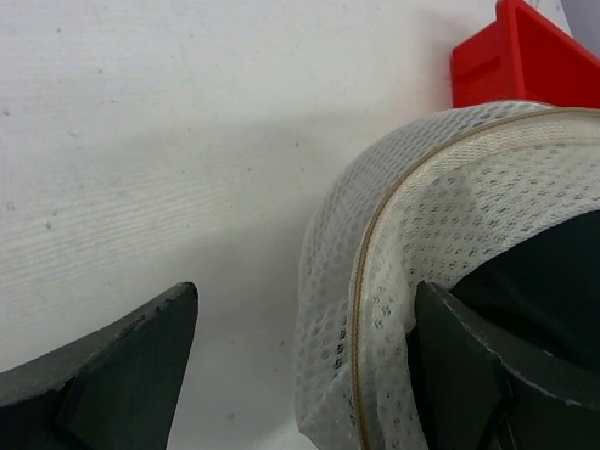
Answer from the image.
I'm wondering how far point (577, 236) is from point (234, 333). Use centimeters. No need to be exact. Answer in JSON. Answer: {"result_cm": 20}
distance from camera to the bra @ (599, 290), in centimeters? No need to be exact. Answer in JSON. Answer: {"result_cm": 14}
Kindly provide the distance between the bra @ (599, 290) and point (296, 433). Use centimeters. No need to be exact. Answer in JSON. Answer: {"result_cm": 21}
